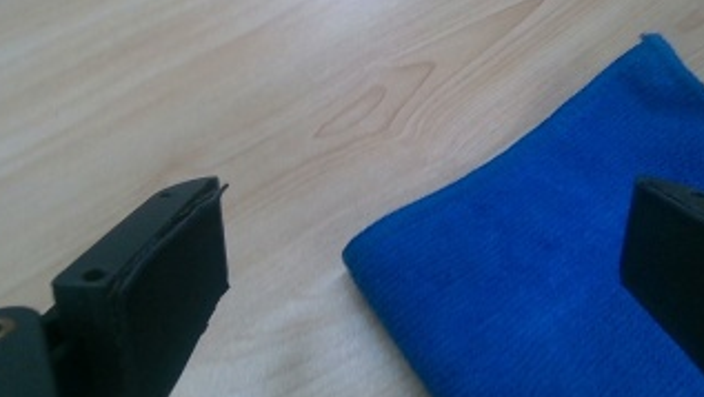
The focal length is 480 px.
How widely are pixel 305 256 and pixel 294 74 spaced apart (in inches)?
3.19

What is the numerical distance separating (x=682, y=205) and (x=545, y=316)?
0.265 feet

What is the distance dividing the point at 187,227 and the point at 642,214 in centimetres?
8.2

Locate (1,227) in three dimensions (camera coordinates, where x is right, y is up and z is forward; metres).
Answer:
(-0.123, -0.010, 0.173)

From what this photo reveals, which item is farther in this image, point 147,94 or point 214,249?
point 147,94

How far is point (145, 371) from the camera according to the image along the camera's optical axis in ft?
0.235

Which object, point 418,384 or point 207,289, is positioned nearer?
point 207,289

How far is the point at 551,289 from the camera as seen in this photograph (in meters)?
0.155

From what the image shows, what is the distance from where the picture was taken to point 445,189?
168 millimetres

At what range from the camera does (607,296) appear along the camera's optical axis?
15.4cm

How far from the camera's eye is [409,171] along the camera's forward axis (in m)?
0.181

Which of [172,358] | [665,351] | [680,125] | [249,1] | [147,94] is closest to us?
[172,358]

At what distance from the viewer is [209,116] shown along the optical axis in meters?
0.193

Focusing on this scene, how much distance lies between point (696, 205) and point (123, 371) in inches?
3.64

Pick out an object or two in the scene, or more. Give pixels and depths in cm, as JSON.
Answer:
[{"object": "cloth", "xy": [567, 273], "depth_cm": 15.7}]

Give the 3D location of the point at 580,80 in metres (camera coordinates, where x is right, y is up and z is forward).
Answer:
(0.098, 0.050, 0.199)

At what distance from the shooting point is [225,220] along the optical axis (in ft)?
0.568

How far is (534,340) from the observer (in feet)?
0.484
